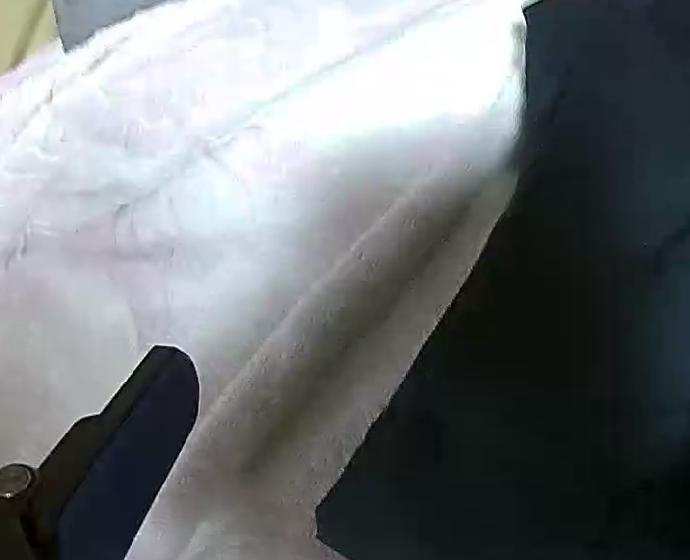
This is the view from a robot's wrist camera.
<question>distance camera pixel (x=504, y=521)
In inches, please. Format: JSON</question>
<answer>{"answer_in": 4.2}</answer>
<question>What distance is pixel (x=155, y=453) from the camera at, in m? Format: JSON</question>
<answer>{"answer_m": 0.100}</answer>
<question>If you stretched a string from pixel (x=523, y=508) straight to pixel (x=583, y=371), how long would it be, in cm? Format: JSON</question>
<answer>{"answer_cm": 2.9}</answer>
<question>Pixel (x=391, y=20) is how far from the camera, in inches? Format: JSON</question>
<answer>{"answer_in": 11.1}</answer>
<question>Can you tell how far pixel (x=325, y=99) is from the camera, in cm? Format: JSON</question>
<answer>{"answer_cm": 24.8}</answer>
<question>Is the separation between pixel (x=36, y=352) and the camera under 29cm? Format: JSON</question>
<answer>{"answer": true}</answer>
